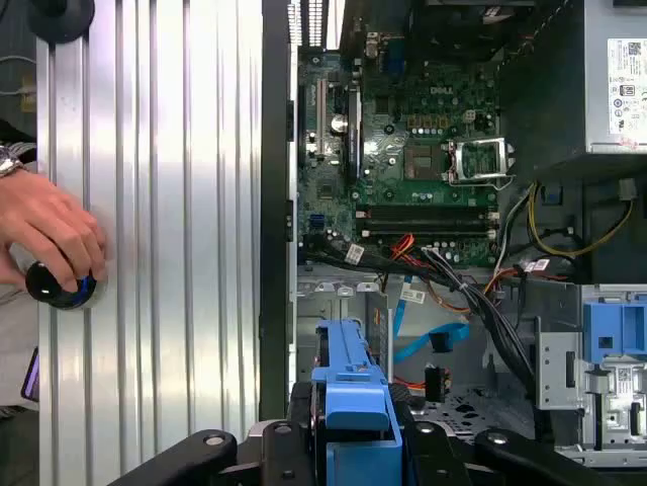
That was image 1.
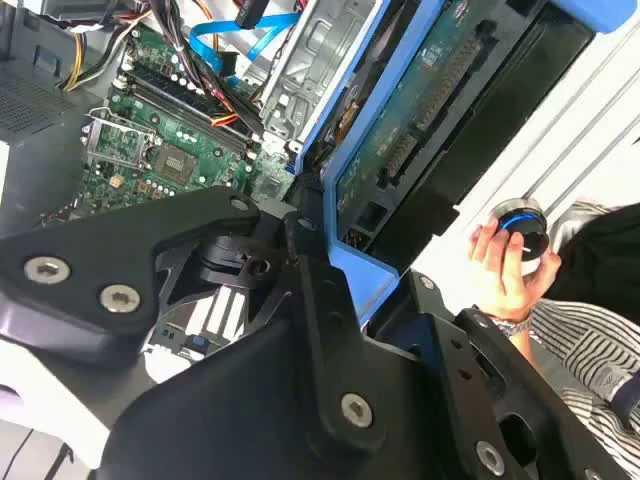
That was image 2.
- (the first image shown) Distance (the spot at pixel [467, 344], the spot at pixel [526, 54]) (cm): 32.1
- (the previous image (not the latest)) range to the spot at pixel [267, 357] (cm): 29.5
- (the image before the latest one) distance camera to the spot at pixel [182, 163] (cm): 47.2
